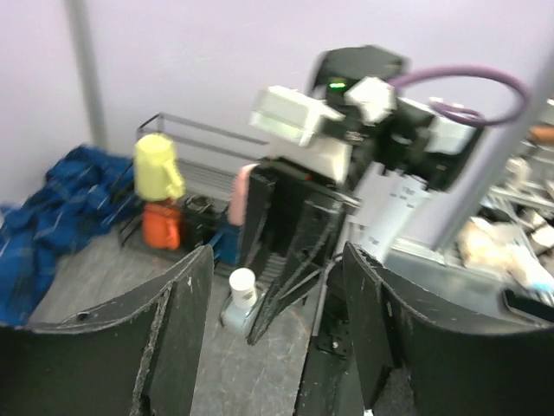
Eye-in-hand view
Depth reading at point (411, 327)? 6.8 cm
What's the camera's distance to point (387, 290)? 9.2 cm
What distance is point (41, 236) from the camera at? 63.7 cm
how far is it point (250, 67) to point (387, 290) 77.3 cm
